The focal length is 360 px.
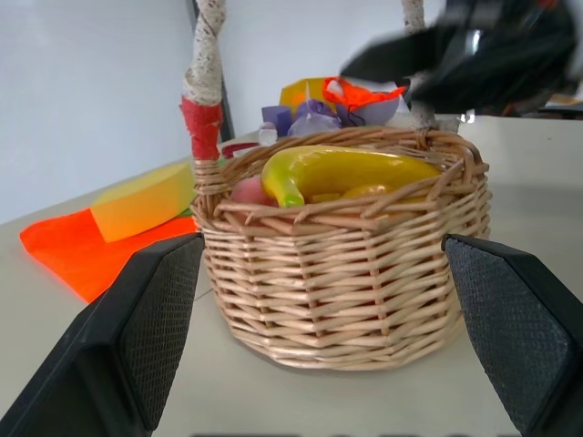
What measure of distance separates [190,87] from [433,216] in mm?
135

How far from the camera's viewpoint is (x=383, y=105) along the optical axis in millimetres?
679

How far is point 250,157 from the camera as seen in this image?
305 mm

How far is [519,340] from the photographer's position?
0.221 ft

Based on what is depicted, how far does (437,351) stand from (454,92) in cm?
15.4

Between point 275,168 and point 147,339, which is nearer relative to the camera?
point 147,339

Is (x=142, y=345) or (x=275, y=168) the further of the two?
(x=275, y=168)

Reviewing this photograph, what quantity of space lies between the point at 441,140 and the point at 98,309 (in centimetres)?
24.2

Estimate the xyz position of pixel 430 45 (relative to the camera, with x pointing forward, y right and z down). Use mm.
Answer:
(227, 87, -112)

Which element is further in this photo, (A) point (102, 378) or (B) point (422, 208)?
(B) point (422, 208)

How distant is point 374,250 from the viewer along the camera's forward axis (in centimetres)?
17.6

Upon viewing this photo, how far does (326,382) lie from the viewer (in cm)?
21.3

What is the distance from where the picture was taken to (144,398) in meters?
0.066

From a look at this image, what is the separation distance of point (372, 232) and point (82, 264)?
332mm

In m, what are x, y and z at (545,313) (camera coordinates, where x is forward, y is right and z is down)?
(0.061, 0.043, 0.016)

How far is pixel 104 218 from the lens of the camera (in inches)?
15.80

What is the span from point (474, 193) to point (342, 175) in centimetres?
8.1

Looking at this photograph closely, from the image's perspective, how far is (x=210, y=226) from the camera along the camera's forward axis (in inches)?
7.68

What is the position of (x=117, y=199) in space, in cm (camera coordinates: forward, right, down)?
(39.5, -19.4, -2.3)

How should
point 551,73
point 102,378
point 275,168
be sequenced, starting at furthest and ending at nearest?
1. point 275,168
2. point 551,73
3. point 102,378

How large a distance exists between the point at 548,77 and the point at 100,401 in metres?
0.203

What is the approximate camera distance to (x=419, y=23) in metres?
0.232

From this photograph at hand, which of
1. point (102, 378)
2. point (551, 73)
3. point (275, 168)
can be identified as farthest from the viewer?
point (275, 168)
